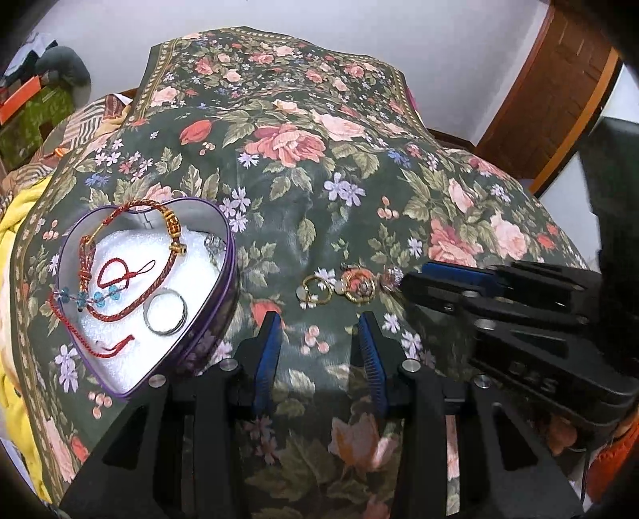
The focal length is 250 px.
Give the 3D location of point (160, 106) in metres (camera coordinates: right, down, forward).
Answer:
(-0.272, -0.256, 0.292)

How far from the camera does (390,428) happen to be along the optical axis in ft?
0.329

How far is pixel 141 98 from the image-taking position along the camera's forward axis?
0.294 metres

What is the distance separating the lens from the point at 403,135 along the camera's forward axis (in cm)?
49.4

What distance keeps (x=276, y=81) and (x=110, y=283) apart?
1.616ft

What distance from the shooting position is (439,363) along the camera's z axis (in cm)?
12.9

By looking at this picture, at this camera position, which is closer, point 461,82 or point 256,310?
point 256,310

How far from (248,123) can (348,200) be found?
0.104 m

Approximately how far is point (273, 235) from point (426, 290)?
0.313 ft

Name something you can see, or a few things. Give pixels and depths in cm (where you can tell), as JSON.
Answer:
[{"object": "white wall", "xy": [359, 24]}, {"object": "heart-shaped tin", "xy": [229, 255], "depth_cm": 10.6}]

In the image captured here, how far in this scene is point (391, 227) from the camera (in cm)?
17.1

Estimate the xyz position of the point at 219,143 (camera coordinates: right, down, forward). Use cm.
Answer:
(-7.6, -8.5, 15.9)

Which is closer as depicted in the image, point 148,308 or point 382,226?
point 148,308

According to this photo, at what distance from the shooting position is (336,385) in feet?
0.364

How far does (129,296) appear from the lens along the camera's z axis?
8.7cm

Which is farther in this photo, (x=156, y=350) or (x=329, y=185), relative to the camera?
(x=329, y=185)

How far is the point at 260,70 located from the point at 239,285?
548 millimetres

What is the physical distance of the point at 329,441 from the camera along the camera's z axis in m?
0.093
